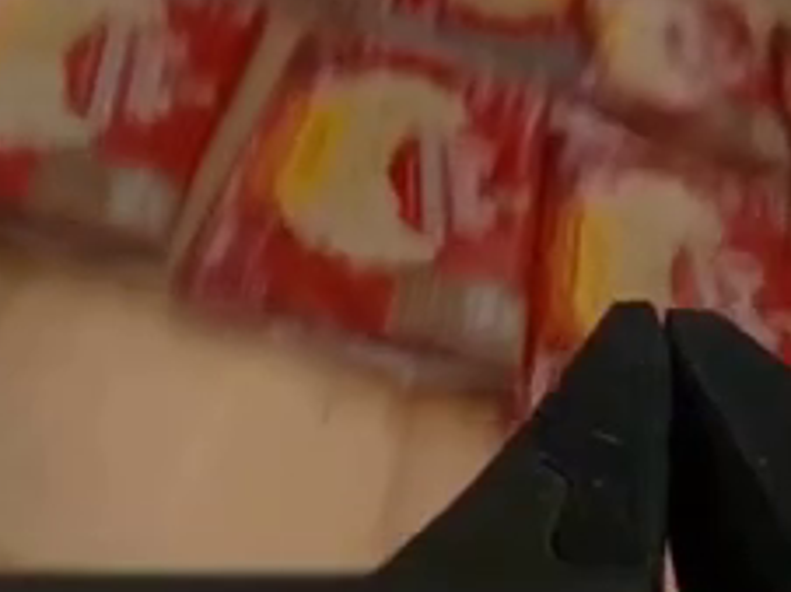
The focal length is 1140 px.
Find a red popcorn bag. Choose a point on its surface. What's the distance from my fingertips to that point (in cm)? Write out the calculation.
Where the fingertips would meet: at (673, 364), depth ≈ 11.0 cm
Red popcorn bag: at (369, 236), depth ≈ 37.0 cm
Forward = object depth - fingertip depth = 37.0 - 11.0 = 26.0 cm
Right of the fingertips ≈ -7.5 cm
Down from the fingertips ≈ 0.4 cm
Distance = √(forward² + right² + down²) = √(26.0² + (-7.5)² + 0.4²) = 27.1 cm
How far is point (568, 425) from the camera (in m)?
0.078
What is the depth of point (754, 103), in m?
0.536
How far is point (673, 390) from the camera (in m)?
0.084
